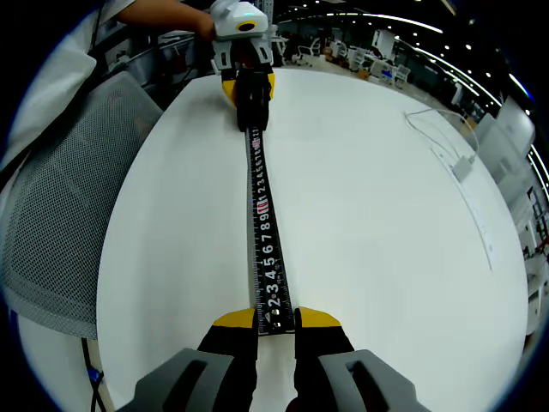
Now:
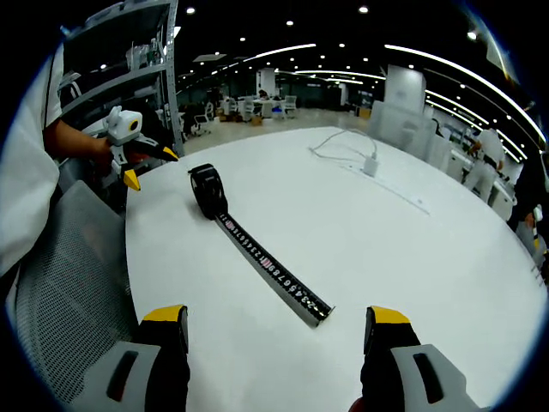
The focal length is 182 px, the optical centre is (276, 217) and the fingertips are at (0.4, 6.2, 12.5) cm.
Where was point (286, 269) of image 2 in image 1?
[277, 230]
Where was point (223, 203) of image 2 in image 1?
[262, 115]
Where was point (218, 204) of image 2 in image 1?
[256, 114]
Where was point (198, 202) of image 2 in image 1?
[237, 107]
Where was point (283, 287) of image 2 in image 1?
[258, 253]
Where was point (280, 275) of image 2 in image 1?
[267, 234]
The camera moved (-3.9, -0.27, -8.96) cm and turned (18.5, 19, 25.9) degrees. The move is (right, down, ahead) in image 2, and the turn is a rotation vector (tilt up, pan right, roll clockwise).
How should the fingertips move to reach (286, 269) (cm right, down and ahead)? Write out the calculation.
Same point in image 1: (277, 230)
Lens distortion: small
With the camera's turn undone = (277, 230) rotated by (-18.5, -19, -25.9) degrees = (235, 306)
Shift in x = 235 - 286 = -51 px
Pixels from centre = 235 - 276 = -41 px
Depth = (focal length * move right - pixels from centre * move ahead) / shift = (182 * (-3.9) - (-41) * (-8.96)) / (-51) = (-709.8 - 367.36) / (-51) = -1077.16 / (-51) = 21.1 cm
Right of the camera ≈ 1.2 cm
Down from the camera ≈ 6.3 cm
From the fingertips = (right, down, depth) - fingertips = (1.2, 6.3, 21.1) - (0.4, 6.2, 12.5) = (0.8, 0.1, 8.6) cm
Would the fingertips close on that exact spot? no
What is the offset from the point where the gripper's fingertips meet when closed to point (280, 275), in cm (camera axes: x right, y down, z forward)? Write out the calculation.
Same point in image 1: (267, 234)
Lens distortion: small
With the camera's turn undone = (267, 234) rotated by (-18.5, -19, -25.9) degrees = (226, 317)
Shift in x = 226 - 280 = -54 px
Pixels from centre = 226 - 276 = -50 px
Depth = (focal length * move right - pixels from centre * move ahead) / shift = (182 * (-3.9) - (-50) * (-8.96)) / (-54) = (-709.8 - 448) / (-54) = -1157.8 / (-54) = 21.4 cm
Right of the camera ≈ 0.5 cm
Down from the camera ≈ 7.1 cm
From the fingertips = (right, down, depth) - fingertips = (0.5, 7.1, 21.4) - (0.4, 6.2, 12.5) = (0.1, 0.9, 8.9) cm
Would the fingertips close on that exact spot? no
